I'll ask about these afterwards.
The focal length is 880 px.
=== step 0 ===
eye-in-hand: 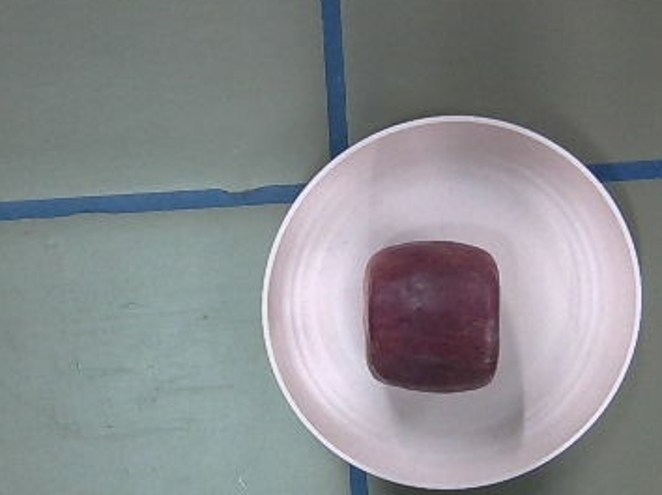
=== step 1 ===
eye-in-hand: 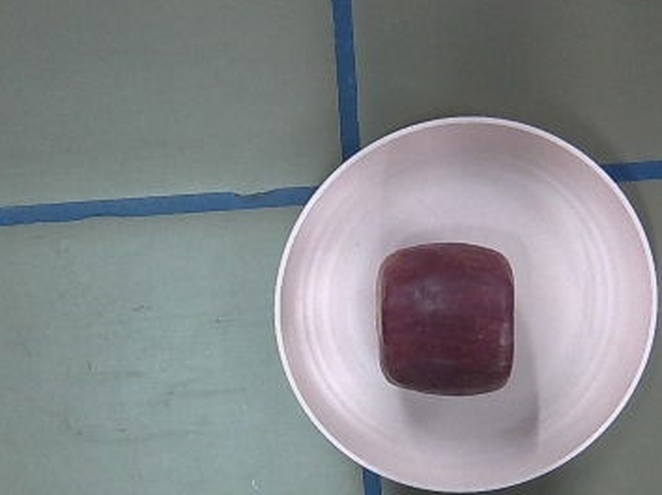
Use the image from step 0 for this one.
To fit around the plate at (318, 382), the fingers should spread 0.19 m.
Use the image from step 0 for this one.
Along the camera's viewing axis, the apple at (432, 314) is 0.40 m out.
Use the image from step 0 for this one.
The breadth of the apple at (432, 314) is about 0.06 m.
